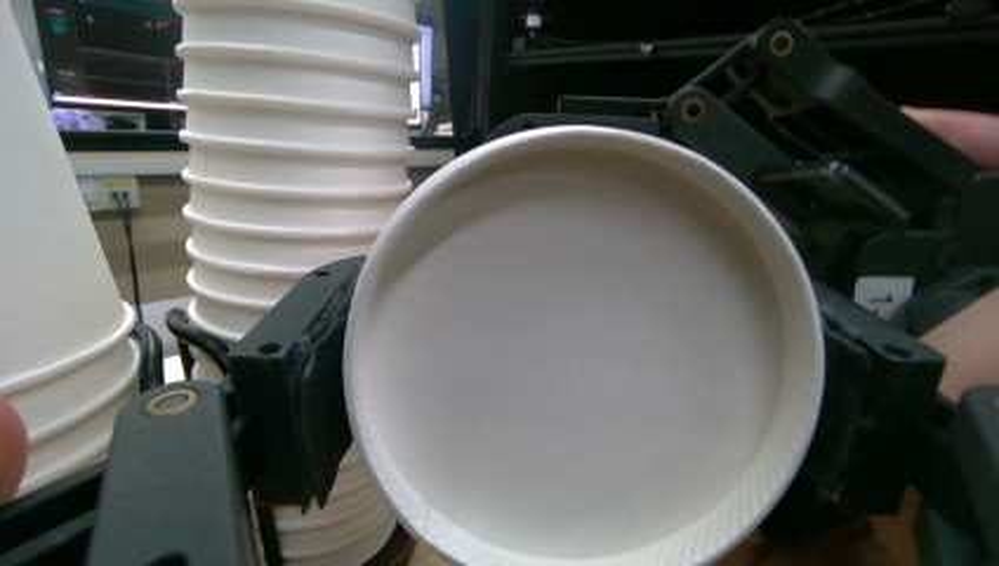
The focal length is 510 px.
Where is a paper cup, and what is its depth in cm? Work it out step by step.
Pixel: (583, 343)
Edge pixels: (345, 346), (823, 346)
Size in the image = 823 − 345 = 478 px
True size ≈ 7.1 cm
Depth = focal length × true size ÷ size in the image = 510 × 7.1 ÷ 478 = 7.6 cm
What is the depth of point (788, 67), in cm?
10.2
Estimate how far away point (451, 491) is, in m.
0.082
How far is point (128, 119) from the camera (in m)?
1.520
